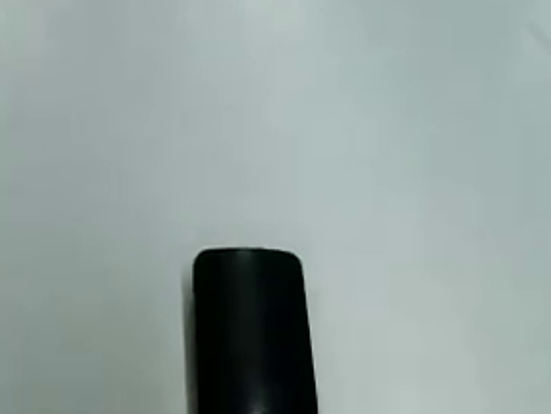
Input: So how far away from us is the black remote at (257, 409) in this picture? (Unit: inches) No need to be exact. Just the number.
Output: 4
Input: Is the surface at (93, 134) in front of the surface at (359, 291), as seen from the camera?
Output: Nope.
Input: Compare the depth of the surface at (546, 195) and the surface at (442, 279); which is closer to the camera?
Output: surface at (442, 279)
